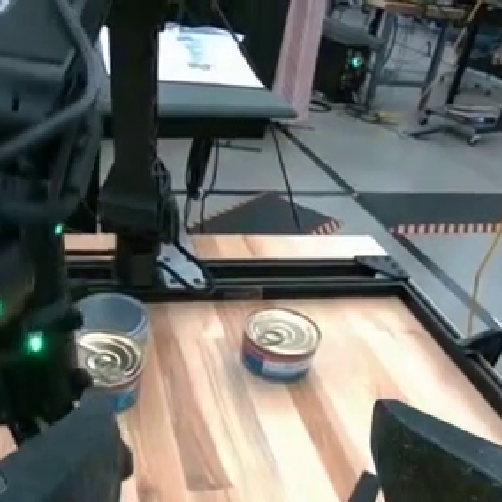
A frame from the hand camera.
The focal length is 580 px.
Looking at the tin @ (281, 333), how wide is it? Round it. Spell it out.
eight centimetres
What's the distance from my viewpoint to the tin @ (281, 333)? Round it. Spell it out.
sixty-three centimetres
